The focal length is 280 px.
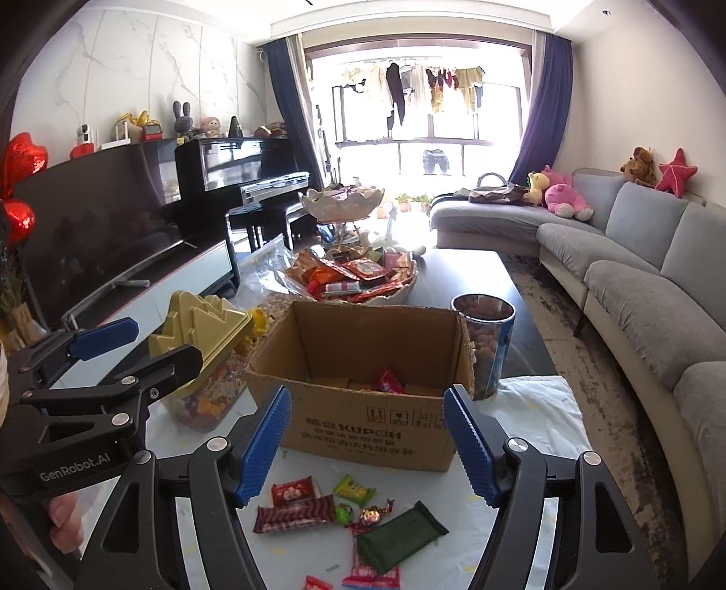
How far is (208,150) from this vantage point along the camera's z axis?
1381 mm

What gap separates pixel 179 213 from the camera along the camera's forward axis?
1541 mm

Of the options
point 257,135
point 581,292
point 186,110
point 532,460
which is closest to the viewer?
point 532,460

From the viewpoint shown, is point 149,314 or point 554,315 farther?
point 554,315

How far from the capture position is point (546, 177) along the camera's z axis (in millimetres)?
1878

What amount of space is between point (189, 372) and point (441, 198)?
2295 millimetres

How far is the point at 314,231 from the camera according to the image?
8.576 ft

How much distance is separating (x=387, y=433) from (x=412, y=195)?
3.987 m

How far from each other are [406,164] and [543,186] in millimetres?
2314

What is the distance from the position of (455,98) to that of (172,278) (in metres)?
3.348

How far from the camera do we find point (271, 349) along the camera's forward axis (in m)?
0.332

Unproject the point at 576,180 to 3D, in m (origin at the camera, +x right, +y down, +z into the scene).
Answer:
(1.891, -1.187, 1.780)

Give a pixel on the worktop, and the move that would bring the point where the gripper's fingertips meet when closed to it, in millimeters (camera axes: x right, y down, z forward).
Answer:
(544, 408), offset (272, 111, 221)

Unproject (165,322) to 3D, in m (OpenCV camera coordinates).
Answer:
(-0.303, 0.015, 0.342)

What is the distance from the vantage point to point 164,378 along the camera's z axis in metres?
0.099

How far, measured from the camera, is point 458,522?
0.778 feet

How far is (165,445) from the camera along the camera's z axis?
0.324m

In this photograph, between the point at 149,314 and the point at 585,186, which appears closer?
the point at 149,314
